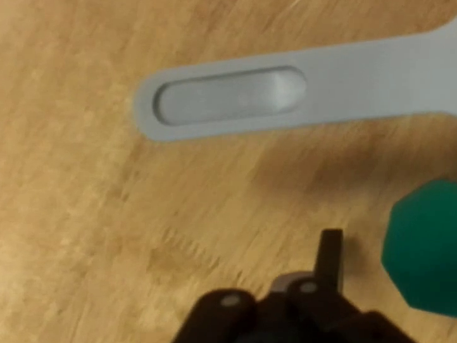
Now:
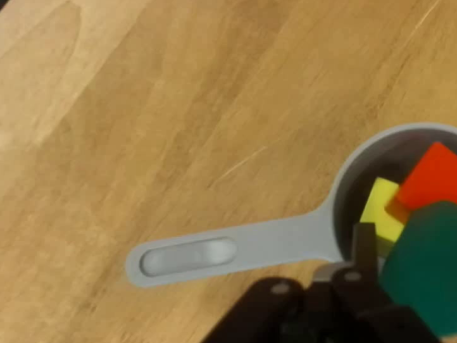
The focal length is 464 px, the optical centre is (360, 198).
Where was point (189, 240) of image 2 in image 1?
[238, 85]
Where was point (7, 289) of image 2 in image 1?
[18, 170]
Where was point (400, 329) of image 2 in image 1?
on the gripper
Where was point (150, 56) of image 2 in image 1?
out of view
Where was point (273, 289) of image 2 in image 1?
on the gripper
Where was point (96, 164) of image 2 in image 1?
out of view
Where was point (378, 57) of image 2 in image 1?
out of view
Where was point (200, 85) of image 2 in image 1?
out of view
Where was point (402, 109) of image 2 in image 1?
out of view
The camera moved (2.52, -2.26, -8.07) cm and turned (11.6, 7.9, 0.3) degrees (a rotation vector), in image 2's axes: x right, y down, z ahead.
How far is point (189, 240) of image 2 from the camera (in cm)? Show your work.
Match in image 1: (238, 85)
Lens distortion: small
Without the rotation = (238, 85) rotated by (-11.6, -7.9, -0.3) degrees = (171, 179)
Shift in y = 179 - 240 = -61 px
Pixels from centre = 179 - 198 = -19 px
Depth = (focal length * move down - pixels from centre * move ahead) / shift = (464 * (-2.26) - (-19) * (-8.07)) / (-61) = (-1048.64 - 153.33) / (-61) = -1201.97 / (-61) = 19.7 cm
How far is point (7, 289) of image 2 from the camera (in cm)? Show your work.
Match in image 1: (18, 170)
Lens distortion: small
Without the rotation = (18, 170) rotated by (-11.6, -7.9, -0.3) degrees = (-97, 269)
Shift in x = -97 - 7 = -104 px
Pixels from centre = -97 - 360 = -457 px
Depth = (focal length * move right - pixels from centre * move ahead) / shift = (464 * 2.52 - (-457) * (-8.07)) / (-104) = (1169.28 - 3687.99) / (-104) = -2518.71 / (-104) = 24.2 cm
